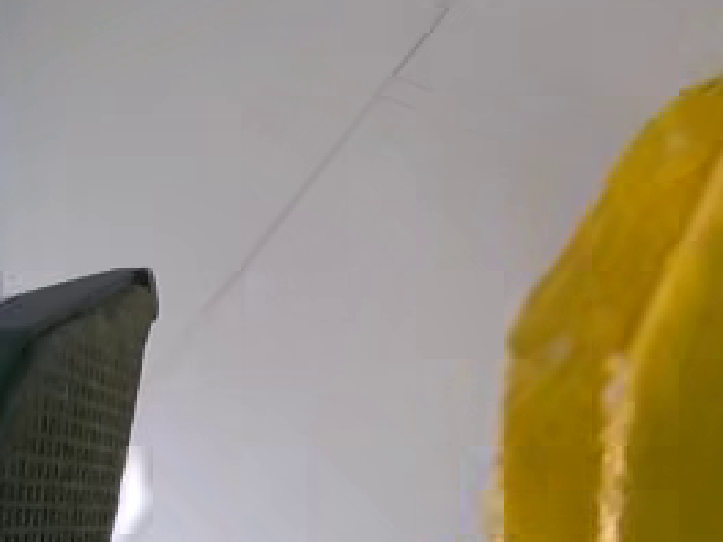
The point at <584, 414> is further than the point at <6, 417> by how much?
Close to 4.9 centimeters.
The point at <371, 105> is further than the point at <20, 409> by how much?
Close to 22.9 centimeters.
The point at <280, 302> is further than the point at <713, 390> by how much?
Close to 19.6 centimeters.
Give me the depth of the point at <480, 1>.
About 27.5 centimeters from the camera.
